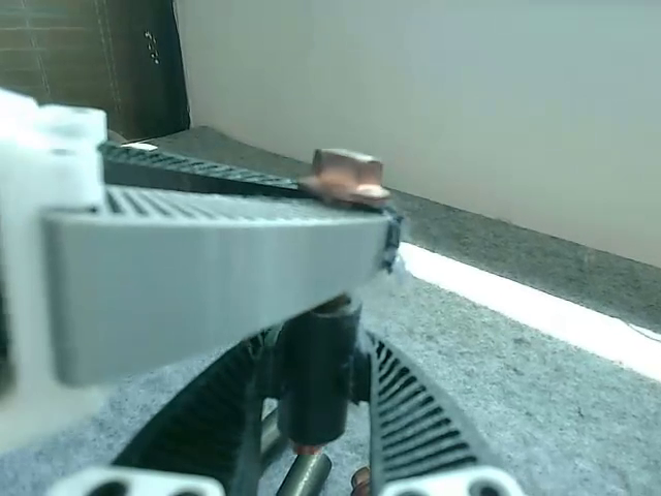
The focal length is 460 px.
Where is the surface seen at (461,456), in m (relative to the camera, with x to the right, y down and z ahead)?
(0.021, 0.036, 0.082)

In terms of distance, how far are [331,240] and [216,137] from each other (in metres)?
0.674

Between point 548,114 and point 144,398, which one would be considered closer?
point 144,398

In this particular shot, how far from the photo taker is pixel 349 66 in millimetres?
536

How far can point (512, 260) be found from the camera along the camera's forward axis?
419 millimetres

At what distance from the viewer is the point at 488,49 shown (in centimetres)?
43.7

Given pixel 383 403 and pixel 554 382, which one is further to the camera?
pixel 554 382

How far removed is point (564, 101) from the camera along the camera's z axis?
41.6 cm

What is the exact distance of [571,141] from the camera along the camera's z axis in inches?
16.69

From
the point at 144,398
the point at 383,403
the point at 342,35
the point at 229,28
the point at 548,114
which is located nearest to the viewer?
the point at 383,403

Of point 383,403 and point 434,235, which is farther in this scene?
point 434,235

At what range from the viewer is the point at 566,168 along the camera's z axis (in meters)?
0.435

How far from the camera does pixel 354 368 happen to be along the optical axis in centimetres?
11.7

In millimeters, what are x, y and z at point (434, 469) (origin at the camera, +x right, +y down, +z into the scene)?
(16, 37, 79)

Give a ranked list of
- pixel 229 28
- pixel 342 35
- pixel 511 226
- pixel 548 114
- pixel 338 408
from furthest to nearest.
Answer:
pixel 229 28 > pixel 342 35 > pixel 511 226 > pixel 548 114 > pixel 338 408

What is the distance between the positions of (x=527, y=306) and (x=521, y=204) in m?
0.150

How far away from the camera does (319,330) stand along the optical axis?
0.109 m

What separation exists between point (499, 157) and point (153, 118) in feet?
1.733

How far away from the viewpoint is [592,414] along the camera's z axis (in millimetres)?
271

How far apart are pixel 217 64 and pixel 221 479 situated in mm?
686

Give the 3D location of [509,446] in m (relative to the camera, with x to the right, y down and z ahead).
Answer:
(0.089, 0.106, 0.251)

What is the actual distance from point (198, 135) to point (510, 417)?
616mm

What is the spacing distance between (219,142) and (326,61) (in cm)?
22.8
